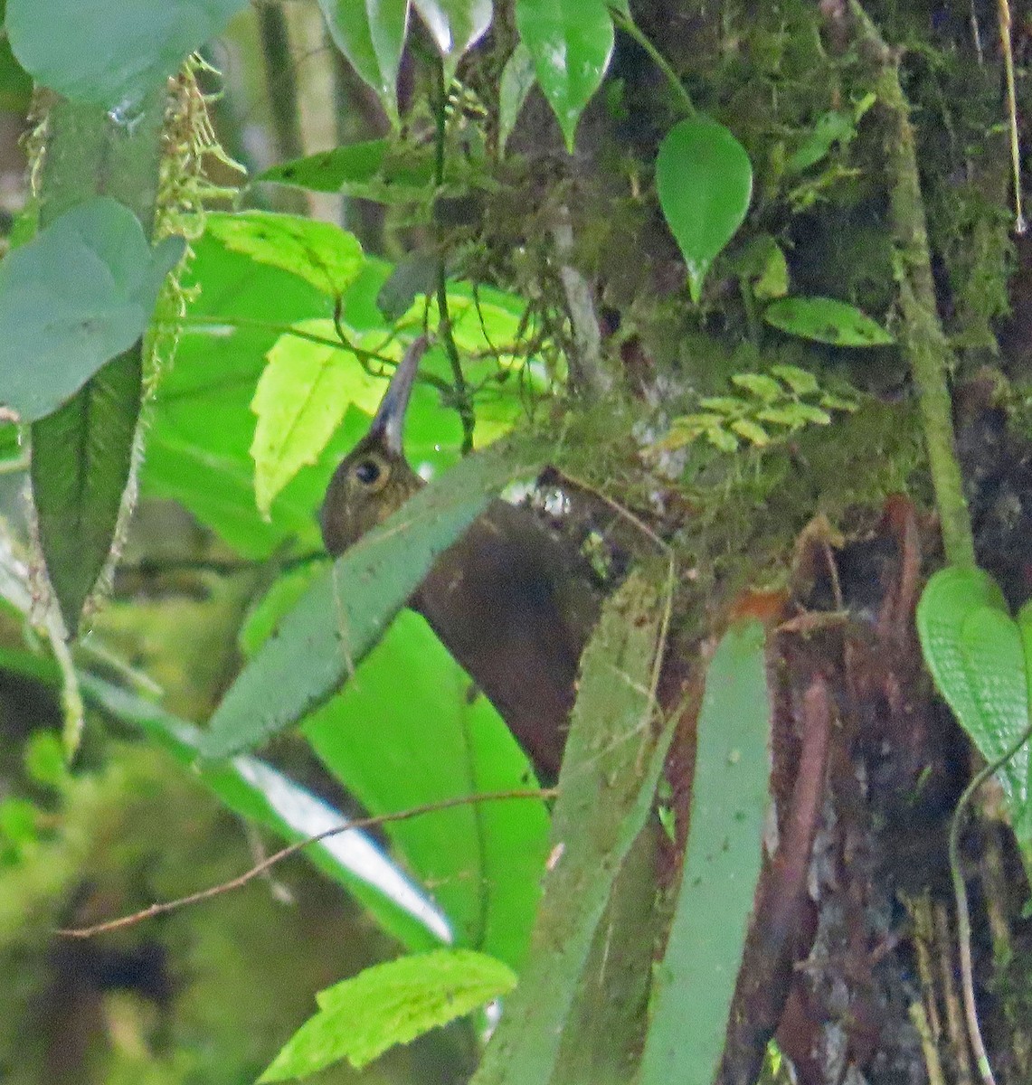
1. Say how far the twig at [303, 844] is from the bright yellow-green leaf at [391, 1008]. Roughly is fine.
Close to 0.08 m.
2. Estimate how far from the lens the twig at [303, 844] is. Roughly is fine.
Depth: 0.47 m.
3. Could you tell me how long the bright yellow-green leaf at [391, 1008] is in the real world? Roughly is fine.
Probably 0.07 m.
